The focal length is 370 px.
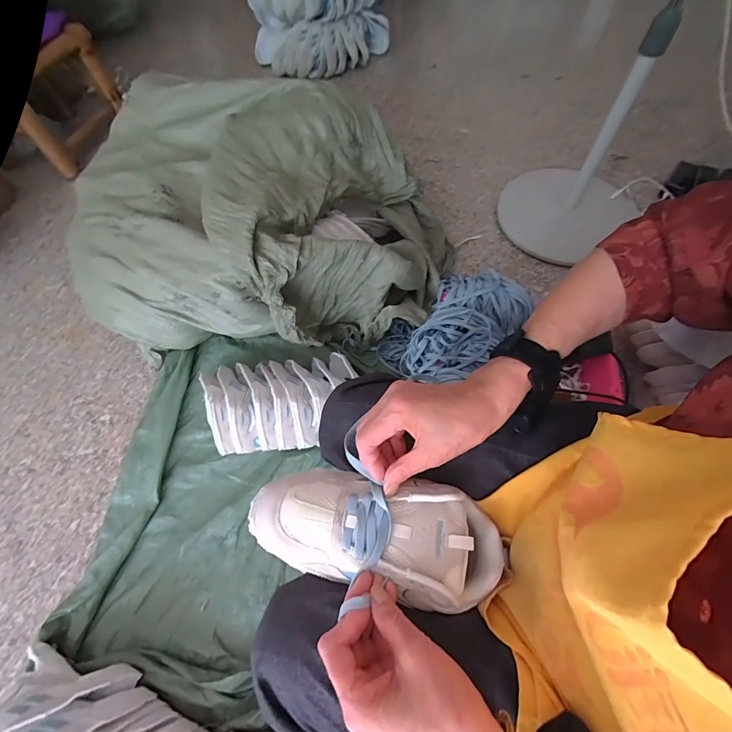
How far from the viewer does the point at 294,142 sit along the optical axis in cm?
78.7

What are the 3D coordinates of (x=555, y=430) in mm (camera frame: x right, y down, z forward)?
(190, 65, 375)

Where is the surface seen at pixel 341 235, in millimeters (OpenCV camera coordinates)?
(-55, -290, 829)

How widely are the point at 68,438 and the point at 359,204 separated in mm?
887

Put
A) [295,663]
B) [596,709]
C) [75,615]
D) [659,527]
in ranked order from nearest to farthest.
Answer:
1. [659,527]
2. [596,709]
3. [295,663]
4. [75,615]

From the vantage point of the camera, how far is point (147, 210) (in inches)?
29.66

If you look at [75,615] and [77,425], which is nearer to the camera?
[75,615]

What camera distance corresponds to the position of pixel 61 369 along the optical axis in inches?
37.10

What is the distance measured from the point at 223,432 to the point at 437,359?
441 millimetres

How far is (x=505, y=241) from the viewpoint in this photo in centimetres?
116.2

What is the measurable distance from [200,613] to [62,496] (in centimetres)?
40.0

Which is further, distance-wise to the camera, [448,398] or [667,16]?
[667,16]

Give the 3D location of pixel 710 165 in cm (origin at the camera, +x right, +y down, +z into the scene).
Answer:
(128.0, -74.2, 138.7)

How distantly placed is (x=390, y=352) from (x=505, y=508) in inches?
22.63

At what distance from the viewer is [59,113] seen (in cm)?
141.4

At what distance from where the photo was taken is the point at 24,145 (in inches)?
51.72

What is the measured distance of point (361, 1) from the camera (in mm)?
1338

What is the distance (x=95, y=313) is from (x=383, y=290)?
660 millimetres

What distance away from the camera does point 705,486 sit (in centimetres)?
19.7

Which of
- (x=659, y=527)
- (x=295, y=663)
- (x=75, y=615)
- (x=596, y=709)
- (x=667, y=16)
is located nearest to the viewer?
(x=659, y=527)

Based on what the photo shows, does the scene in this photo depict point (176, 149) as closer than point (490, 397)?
No

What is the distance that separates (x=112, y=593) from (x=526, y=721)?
0.75 m

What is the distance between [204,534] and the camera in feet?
2.45
